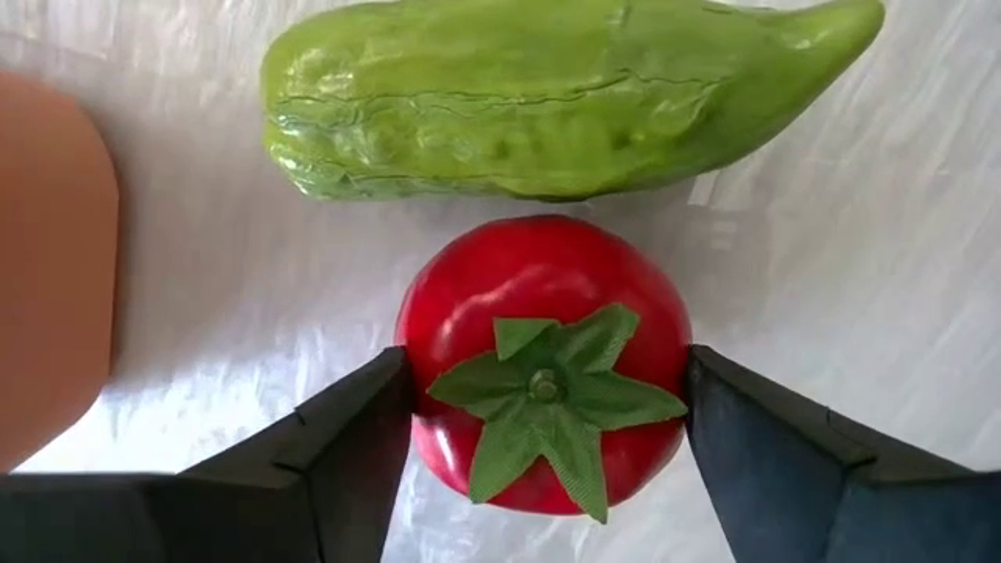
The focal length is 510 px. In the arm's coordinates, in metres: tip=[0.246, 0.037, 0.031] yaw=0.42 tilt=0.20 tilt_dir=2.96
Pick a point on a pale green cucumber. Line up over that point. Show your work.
Pale green cucumber: pixel (548, 100)
Spot straight below the gripper: (550, 374)
Error right in the image: about 0.000 m
Error up in the image: about 0.054 m
Image right, in the arm's axes = (cos(yaw), sin(yaw)) = (cos(0.42), sin(0.42)) = (0.913, 0.408)
Image up, in the arm's axes = (-sin(yaw), cos(yaw)) = (-0.408, 0.913)
Move = error right * image right + error up * image up = 0.000 * (0.913, 0.408) + 0.054 * (-0.408, 0.913) = (-0.022, 0.049) m
Target = tip + move = (0.246, 0.037) + (-0.022, 0.049) = (0.224, 0.086) m
Length of the move = sqrt((-0.022)^2 + 0.049^2) = 0.054 m
Already lined up (within 0.02 m)? 0.054 >= 0.02, so no
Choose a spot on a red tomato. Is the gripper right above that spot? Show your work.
Red tomato: pixel (548, 344)
Spot straight below the gripper: (550, 374)
Error right in the image: about 0.001 m
Error up in the image: about 0.014 m
Image right, in the arm's axes = (cos(yaw), sin(yaw)) = (cos(0.42), sin(0.42)) = (0.913, 0.408)
Image up, in the arm's axes = (-sin(yaw), cos(yaw)) = (-0.408, 0.913)
Move = error right * image right + error up * image up = 0.001 * (0.913, 0.408) + 0.014 * (-0.408, 0.913) = (-0.005, 0.013) m
Target = tip + move = (0.246, 0.037) + (-0.005, 0.013) = (0.241, 0.050) m
Length of the move = sqrt((-0.005)^2 + 0.013^2) = 0.014 m
Lined up (within 0.02 m)? 0.014 < 0.02, so yes
